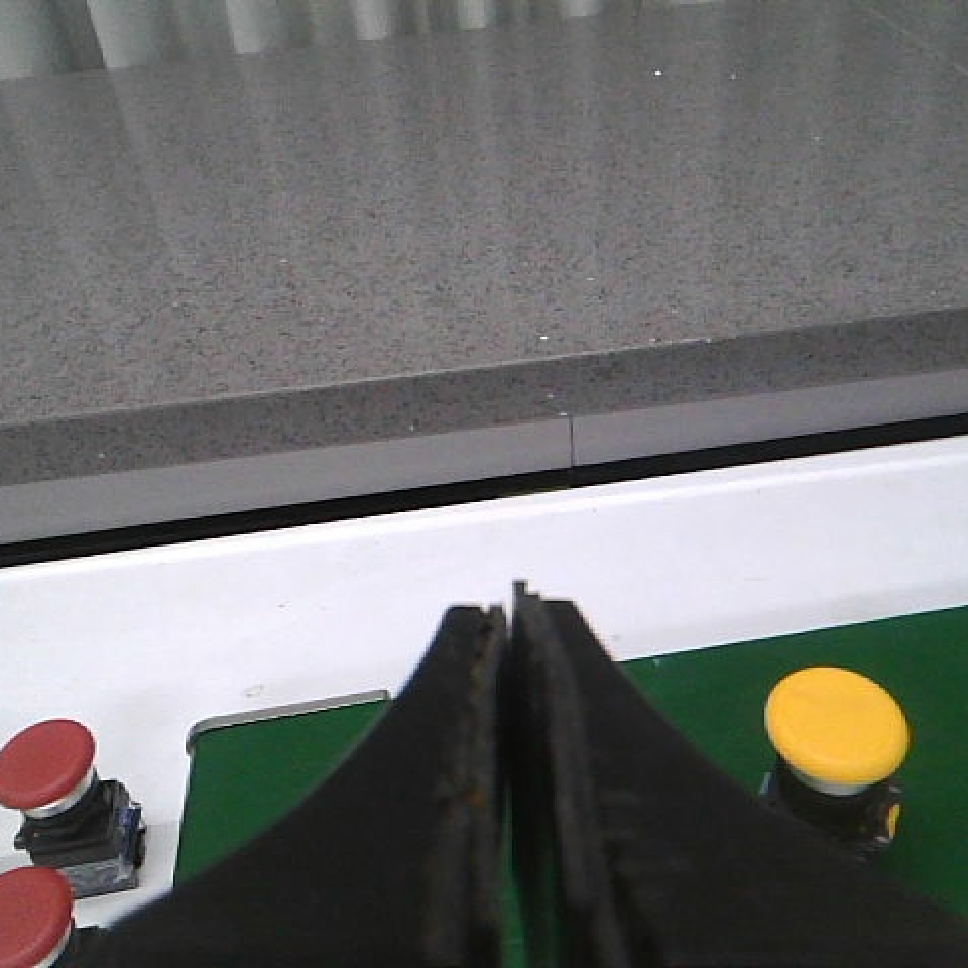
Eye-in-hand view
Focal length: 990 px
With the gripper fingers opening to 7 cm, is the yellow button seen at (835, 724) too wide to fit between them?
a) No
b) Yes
a
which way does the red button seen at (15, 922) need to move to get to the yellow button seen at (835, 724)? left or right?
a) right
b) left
a
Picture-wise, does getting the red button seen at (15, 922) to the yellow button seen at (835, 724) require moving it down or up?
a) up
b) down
a
